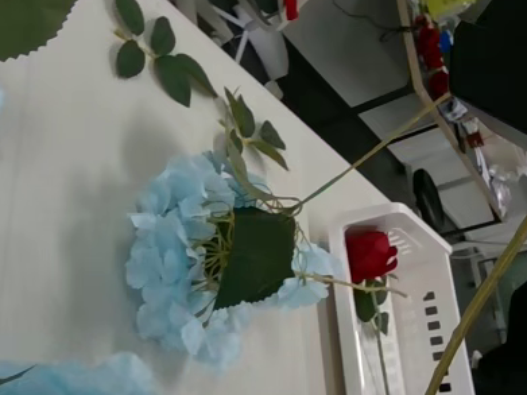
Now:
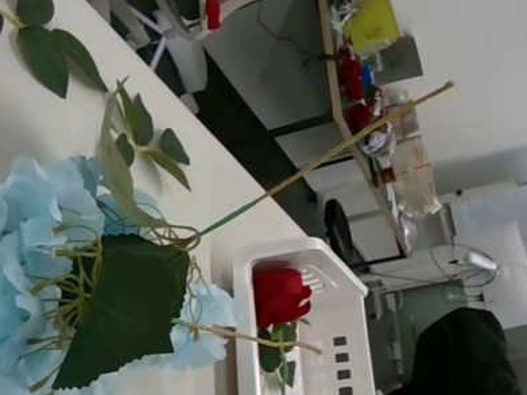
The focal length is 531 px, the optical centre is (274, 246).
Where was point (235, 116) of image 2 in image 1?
[317, 97]
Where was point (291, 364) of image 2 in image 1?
[384, 315]
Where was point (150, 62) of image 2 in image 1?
[235, 56]
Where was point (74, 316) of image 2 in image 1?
[217, 267]
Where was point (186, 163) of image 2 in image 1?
[283, 148]
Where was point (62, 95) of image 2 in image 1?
[187, 104]
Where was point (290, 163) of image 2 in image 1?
[375, 137]
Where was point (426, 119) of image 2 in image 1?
hidden
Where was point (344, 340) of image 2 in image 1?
[432, 295]
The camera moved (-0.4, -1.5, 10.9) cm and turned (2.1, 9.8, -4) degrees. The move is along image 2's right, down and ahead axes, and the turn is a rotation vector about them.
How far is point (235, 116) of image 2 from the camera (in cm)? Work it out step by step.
Same point in image 1: (317, 97)
Lens distortion: small
Corrected for the turn = (317, 97) rotated by (-2.1, -9.8, 4) degrees = (236, 118)
Parallax in y = 118 - 116 = 2 px, too small to triangulate
Depth ≈ 288.4 cm
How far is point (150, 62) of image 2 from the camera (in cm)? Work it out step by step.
Same point in image 1: (235, 56)
Lens distortion: small
Corrected for the turn = (235, 56) rotated by (-2.1, -9.8, 4) degrees = (156, 68)
Parallax in x = 156 - 150 = 6 px, too small to triangulate
Depth ≈ 203.6 cm
